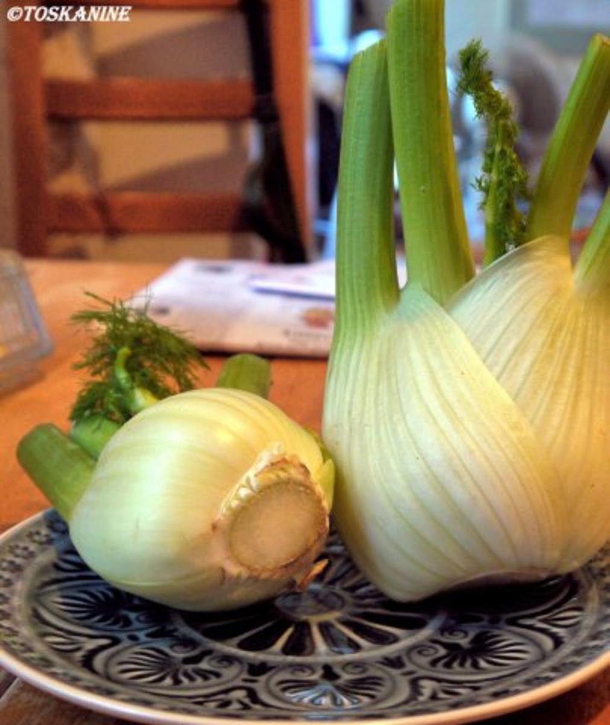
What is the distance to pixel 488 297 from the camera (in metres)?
0.34

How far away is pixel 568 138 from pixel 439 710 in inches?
7.5

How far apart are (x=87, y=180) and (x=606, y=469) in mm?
1238

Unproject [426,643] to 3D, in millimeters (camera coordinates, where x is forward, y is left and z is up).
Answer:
(331, -39, -90)

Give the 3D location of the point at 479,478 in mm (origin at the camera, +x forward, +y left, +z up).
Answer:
(321, -54, -36)

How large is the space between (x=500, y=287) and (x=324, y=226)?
1.99m

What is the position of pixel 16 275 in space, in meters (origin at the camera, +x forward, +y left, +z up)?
(0.68, 0.19, 0.06)

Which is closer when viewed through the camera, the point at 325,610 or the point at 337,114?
the point at 325,610

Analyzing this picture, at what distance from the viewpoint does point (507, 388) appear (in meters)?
0.33

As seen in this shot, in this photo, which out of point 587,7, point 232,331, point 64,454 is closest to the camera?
point 64,454

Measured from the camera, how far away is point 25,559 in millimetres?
372

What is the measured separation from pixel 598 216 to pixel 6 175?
1083mm

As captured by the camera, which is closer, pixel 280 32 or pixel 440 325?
pixel 440 325

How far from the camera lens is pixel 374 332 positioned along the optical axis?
0.36 meters

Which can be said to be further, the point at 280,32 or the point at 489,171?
the point at 280,32

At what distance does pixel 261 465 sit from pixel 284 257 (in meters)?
0.80

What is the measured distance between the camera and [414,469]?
1.07 feet

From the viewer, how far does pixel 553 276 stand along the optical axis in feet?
1.13

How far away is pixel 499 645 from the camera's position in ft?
1.07

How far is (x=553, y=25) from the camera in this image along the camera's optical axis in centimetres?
321

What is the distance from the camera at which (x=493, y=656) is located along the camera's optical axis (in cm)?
32

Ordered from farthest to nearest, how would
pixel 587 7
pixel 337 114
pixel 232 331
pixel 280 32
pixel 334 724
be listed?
pixel 587 7 > pixel 337 114 > pixel 280 32 > pixel 232 331 > pixel 334 724

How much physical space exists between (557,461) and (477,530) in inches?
1.3
